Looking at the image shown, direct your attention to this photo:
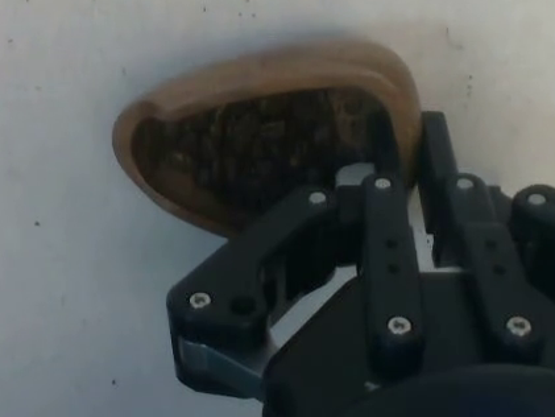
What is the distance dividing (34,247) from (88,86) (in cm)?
7.7

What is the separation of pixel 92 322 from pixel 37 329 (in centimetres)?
2.5

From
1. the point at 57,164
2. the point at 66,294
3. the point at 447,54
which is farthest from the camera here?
the point at 66,294

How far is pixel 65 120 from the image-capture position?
285mm

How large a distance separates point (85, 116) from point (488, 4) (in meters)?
0.139

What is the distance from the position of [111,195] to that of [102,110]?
0.116ft

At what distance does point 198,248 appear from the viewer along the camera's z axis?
0.312m

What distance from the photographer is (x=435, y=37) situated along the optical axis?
0.257 m

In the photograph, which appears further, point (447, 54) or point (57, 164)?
point (57, 164)

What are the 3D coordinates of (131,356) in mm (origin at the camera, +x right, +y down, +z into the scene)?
(-64, 65, 348)

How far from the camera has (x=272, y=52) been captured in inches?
9.99

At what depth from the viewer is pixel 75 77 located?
0.901ft

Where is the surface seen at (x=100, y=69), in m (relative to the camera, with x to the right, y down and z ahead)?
(-0.058, -0.046, 0.272)

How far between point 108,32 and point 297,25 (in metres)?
0.061

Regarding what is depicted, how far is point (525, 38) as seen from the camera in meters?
0.255

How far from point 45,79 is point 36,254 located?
0.251 feet

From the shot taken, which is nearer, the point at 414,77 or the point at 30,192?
the point at 414,77

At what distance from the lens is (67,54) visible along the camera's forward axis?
27.0cm

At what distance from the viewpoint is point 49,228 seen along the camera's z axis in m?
0.312

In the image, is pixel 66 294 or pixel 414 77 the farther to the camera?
pixel 66 294

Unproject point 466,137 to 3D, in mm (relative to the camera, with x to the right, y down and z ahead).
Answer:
(65, -24, 276)

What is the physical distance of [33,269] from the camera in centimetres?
32.4

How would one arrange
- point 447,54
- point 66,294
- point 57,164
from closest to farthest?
point 447,54 < point 57,164 < point 66,294
